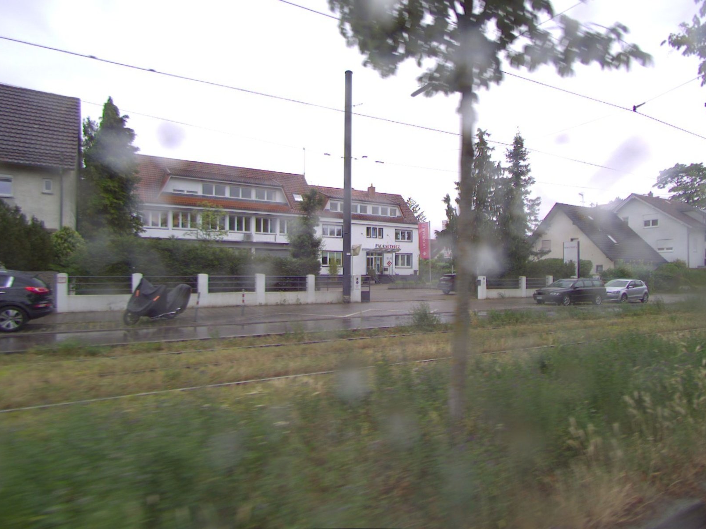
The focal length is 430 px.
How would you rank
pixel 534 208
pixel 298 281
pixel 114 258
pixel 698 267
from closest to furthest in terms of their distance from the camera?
pixel 114 258 → pixel 298 281 → pixel 534 208 → pixel 698 267

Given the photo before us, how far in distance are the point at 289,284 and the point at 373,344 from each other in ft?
44.0

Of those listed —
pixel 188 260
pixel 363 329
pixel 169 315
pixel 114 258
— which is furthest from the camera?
pixel 188 260

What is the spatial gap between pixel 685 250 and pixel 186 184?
5511cm

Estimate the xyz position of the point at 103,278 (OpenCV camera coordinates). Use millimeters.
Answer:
(-9787, 551, 17179)

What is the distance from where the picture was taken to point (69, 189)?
22.0 m

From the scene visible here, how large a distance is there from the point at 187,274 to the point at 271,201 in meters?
28.7

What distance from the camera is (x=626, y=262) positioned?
143ft

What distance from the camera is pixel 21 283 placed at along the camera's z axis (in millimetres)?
12186

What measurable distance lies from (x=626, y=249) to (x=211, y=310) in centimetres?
4284

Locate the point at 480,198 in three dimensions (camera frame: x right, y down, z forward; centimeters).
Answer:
(837, -414, 2836)

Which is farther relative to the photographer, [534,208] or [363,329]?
[534,208]

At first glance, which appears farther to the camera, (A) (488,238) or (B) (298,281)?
(A) (488,238)

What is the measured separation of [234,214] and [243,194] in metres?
8.96

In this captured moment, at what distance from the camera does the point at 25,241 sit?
15.7m

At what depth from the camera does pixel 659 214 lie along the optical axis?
50.9 meters

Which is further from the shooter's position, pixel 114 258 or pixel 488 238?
pixel 488 238

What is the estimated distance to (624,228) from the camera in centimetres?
4819

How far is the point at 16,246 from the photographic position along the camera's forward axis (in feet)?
50.5

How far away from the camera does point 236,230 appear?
147 ft

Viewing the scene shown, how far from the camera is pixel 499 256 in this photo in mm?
28492

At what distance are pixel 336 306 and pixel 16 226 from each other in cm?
1204

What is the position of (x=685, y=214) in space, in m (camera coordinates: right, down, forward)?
(39.23, -5.74, 50.80)
